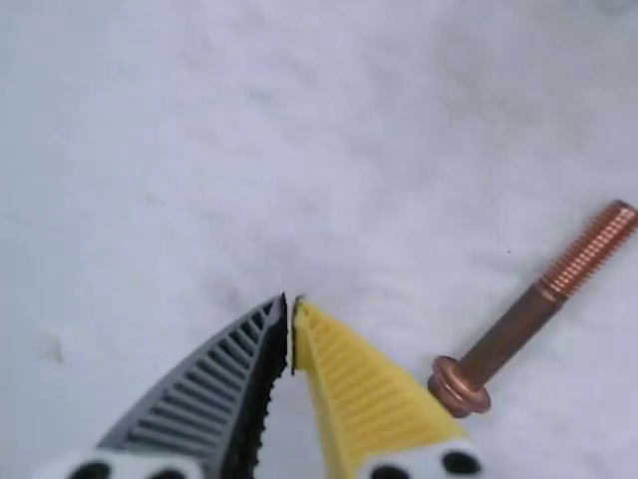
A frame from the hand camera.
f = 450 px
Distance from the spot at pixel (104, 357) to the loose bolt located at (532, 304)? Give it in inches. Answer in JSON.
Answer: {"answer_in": 7.9}
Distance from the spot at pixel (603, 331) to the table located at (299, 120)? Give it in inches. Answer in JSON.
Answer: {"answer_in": 4.5}
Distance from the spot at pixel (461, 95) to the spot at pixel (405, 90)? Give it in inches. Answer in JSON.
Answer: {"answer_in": 0.7}
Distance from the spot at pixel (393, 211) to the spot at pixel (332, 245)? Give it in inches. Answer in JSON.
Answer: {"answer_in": 1.0}
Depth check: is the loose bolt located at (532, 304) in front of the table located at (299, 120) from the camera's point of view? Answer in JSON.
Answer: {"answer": true}
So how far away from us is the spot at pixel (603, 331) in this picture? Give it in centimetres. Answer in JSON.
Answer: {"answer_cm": 12.7}
